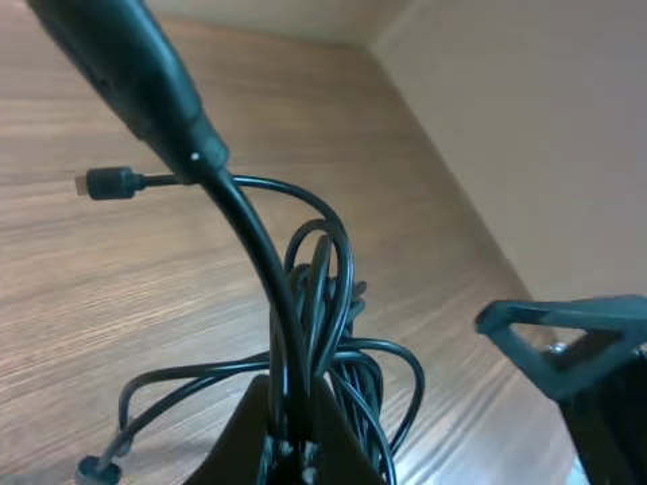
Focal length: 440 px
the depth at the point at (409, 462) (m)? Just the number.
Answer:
0.470
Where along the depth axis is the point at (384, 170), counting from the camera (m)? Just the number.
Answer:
0.722
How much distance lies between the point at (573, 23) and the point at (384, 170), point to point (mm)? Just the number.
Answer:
364
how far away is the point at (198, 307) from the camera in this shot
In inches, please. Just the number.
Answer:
15.9
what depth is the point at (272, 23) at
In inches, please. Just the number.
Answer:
27.8
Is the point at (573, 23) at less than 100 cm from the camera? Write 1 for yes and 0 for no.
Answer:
1
